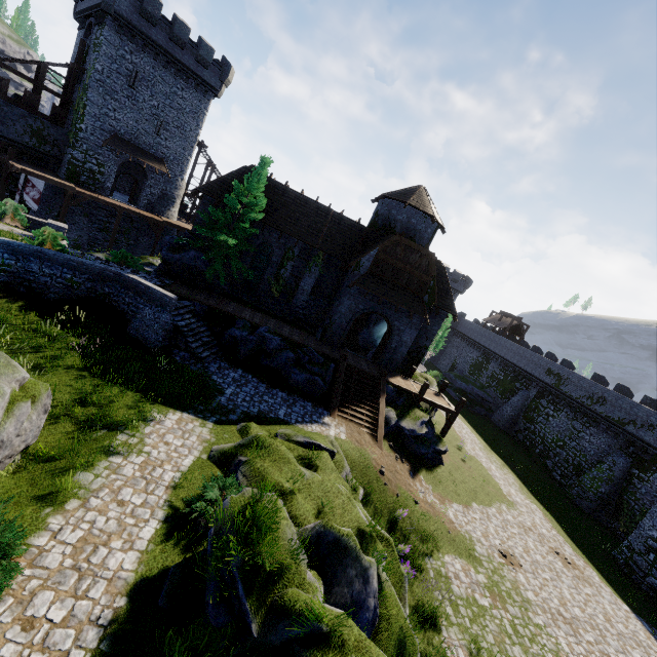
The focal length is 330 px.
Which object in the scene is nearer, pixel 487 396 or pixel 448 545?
pixel 448 545

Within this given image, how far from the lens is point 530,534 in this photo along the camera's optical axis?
20.3m

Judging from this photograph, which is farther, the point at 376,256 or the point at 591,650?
the point at 376,256

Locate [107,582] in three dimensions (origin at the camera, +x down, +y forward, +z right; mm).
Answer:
(4919, 6359, -4283)

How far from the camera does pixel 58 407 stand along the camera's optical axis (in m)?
10.4

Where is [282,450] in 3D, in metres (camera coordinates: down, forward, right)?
(4.36, 11.78, -1.64)

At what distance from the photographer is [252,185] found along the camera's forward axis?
21234 mm

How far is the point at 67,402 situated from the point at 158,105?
32.9 meters

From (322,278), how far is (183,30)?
26512 millimetres

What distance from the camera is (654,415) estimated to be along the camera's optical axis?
27.5 m

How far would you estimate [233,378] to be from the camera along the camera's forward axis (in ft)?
56.7

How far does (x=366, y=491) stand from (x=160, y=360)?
454 inches

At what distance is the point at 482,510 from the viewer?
2033cm

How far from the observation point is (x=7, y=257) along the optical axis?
1380cm

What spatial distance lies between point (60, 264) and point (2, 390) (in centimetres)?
1069

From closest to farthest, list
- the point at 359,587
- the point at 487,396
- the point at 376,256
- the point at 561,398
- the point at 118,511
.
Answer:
the point at 118,511, the point at 359,587, the point at 376,256, the point at 561,398, the point at 487,396

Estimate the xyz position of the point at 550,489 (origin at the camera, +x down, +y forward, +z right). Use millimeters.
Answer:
(14359, 29359, 19863)

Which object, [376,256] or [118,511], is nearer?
[118,511]

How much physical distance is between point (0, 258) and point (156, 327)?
252 inches

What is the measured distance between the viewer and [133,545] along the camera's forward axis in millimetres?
7242

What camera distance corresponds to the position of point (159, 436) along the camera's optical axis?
10.9m

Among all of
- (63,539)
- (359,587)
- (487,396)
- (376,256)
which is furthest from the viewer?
(487,396)

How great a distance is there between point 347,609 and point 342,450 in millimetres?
7754
